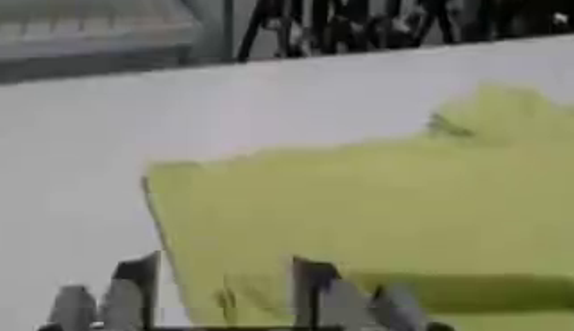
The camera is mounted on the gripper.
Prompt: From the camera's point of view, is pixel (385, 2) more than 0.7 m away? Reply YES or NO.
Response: YES

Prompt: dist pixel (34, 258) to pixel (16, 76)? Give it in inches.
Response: About 45.5 in.

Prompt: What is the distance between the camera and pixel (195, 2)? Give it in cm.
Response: Estimated at 119.8 cm.

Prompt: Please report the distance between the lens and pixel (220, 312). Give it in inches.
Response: Roughly 13.0 in from the viewpoint.

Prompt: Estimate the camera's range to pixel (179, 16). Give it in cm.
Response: Maybe 116.7 cm.

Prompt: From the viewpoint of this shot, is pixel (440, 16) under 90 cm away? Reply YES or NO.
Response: NO

